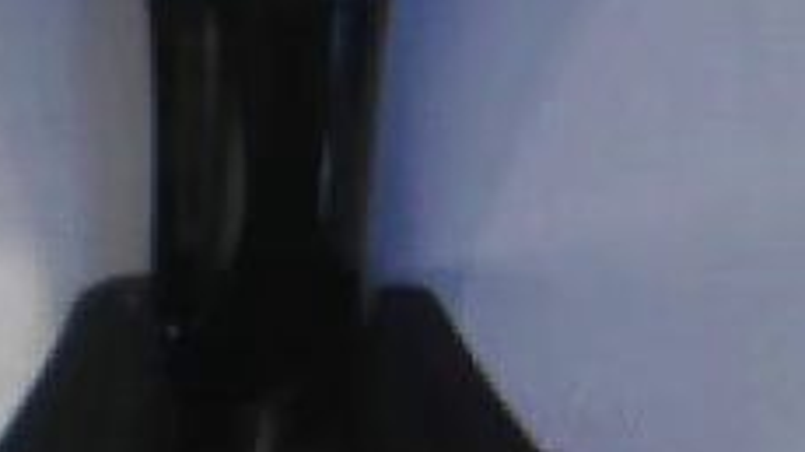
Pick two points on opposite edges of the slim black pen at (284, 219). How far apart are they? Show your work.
Real span ~ 1.4 cm
Opposite edges: (156, 208), (366, 226)
Span in pixels = sqrt((366 - 156)**2 + (226 - 208)**2) = 211 px
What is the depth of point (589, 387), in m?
0.125
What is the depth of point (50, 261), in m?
0.120
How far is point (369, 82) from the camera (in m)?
0.107
